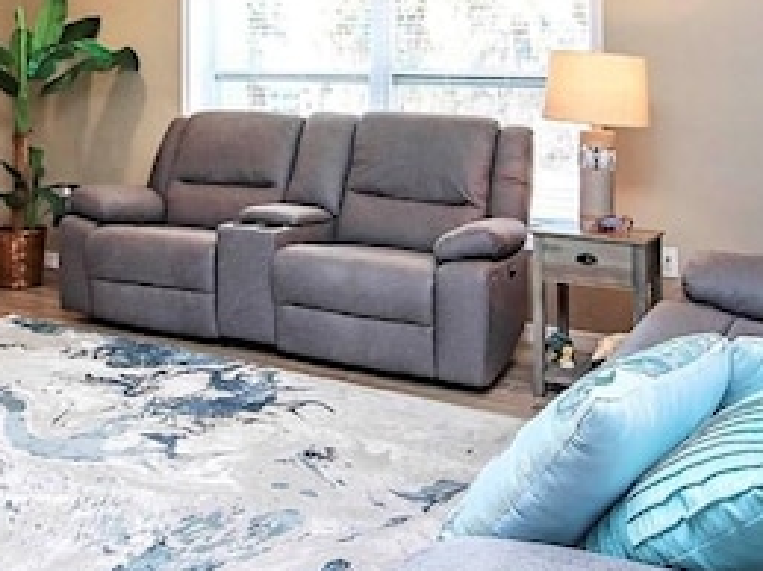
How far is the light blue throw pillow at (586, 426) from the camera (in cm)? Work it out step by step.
Edges: (495, 537), (710, 334)
True size: about 34.0 cm
Apparent size = sqrt((710 - 495)^2 + (537 - 334)^2) = 296 px
Focal length: about 970 px
Depth = focal length * true size / apparent size = 970 * 34.0 / 296 = 111.4 cm
